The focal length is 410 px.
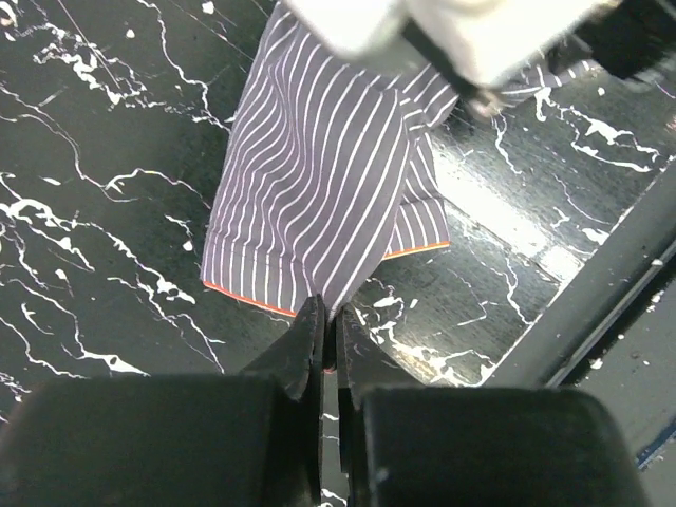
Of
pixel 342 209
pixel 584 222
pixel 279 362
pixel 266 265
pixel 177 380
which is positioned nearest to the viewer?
pixel 177 380

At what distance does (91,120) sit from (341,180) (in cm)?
17.1

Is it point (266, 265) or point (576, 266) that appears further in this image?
point (576, 266)

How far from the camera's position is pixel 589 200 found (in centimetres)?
22.5

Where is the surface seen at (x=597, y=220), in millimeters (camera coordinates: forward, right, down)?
(226, 143, -21)

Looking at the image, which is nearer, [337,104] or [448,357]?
[337,104]

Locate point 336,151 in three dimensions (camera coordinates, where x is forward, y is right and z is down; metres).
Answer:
(0.183, -0.001, -0.047)

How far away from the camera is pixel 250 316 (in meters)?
0.256

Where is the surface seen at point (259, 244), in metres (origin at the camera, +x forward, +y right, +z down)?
(0.208, -0.040, -0.006)

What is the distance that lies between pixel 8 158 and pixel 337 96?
21.7 cm

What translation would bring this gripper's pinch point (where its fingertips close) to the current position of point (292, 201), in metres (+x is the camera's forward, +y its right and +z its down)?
(0.049, -0.021, -0.046)

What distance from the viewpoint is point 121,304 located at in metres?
0.264

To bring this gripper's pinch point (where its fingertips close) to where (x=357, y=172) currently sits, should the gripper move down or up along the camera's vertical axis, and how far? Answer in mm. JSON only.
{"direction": "up", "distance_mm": 55}

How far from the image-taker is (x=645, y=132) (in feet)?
0.710

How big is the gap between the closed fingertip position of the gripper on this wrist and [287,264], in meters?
0.059

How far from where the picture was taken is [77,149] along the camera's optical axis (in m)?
0.249

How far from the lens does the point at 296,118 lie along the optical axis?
0.647ft

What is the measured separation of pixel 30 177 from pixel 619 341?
14.56 inches

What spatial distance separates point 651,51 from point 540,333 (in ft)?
0.617

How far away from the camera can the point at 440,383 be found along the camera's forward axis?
252 millimetres

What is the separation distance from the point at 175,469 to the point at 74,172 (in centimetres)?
27.7

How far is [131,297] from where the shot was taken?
0.860 ft

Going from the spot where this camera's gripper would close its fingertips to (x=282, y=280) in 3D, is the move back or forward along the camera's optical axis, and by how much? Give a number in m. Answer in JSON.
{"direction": "forward", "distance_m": 0.053}

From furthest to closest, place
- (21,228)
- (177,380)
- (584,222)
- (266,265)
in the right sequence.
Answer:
(21,228)
(584,222)
(266,265)
(177,380)

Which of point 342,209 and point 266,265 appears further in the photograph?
point 266,265

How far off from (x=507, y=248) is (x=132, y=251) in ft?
0.743

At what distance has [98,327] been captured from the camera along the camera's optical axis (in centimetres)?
26.8
